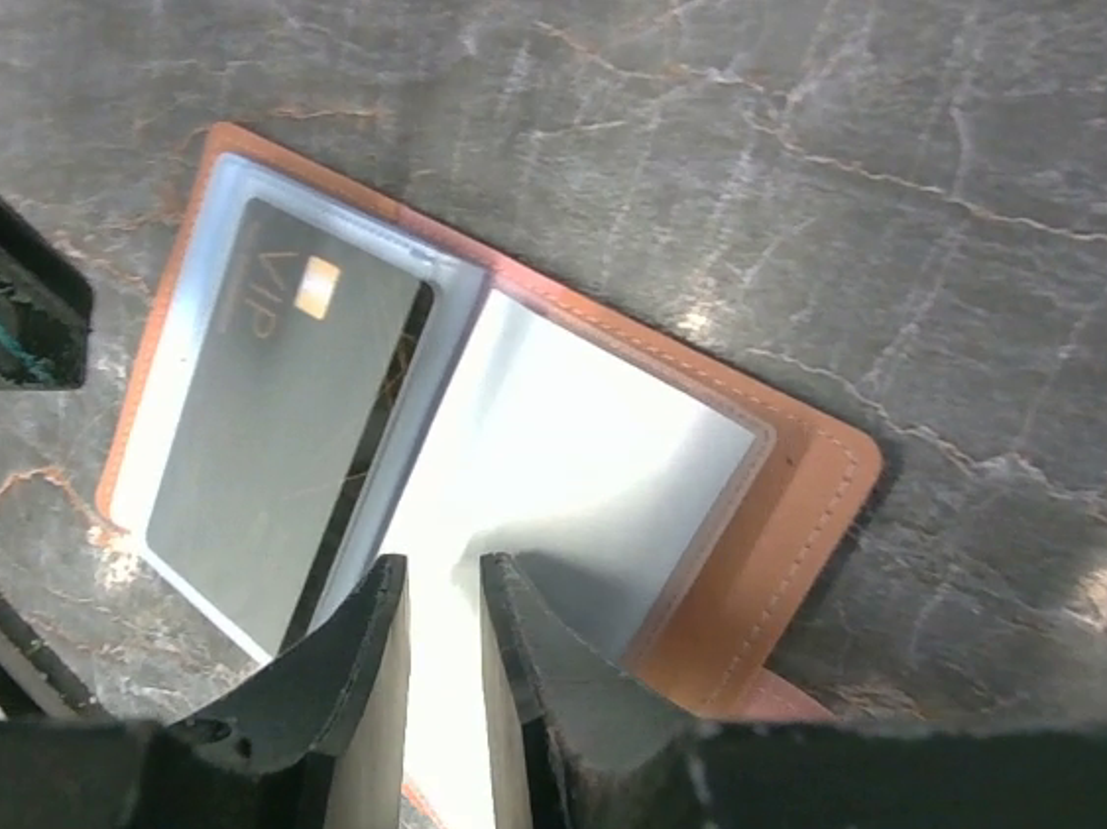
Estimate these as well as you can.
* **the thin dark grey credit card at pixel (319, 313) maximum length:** 3.3in.
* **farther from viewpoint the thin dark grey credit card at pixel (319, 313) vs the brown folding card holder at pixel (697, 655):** The thin dark grey credit card.
